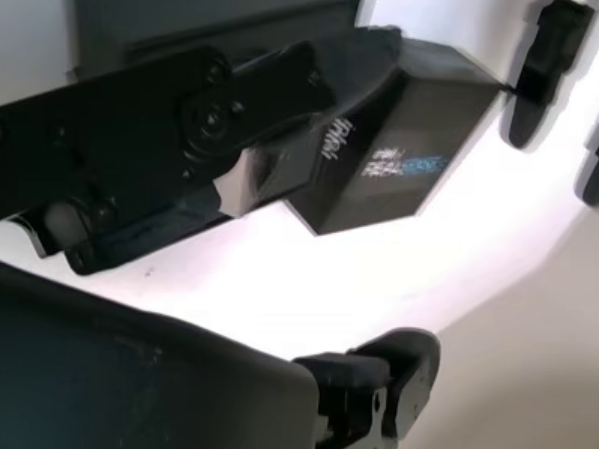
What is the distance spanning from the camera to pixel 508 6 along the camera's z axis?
0.346 m

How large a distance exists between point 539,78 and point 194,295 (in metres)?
0.231

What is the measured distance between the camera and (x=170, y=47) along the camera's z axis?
0.544ft

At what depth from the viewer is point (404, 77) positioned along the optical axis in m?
0.259

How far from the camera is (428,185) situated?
0.354 m

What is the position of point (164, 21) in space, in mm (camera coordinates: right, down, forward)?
(-39, -58, 168)

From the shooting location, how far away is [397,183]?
32.4cm

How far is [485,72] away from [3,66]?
243 millimetres

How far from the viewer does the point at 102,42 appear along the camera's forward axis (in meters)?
0.164

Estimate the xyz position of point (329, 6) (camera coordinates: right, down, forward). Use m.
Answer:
(0.010, -0.072, 0.194)

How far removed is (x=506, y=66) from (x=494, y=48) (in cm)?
3.3

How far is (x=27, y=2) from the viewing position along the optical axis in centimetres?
16.7

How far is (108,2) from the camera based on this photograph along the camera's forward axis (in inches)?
6.65

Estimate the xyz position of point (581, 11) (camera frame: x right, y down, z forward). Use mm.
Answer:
(146, -111, 311)

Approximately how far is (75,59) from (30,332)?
153 mm

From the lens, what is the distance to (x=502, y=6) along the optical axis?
0.341m
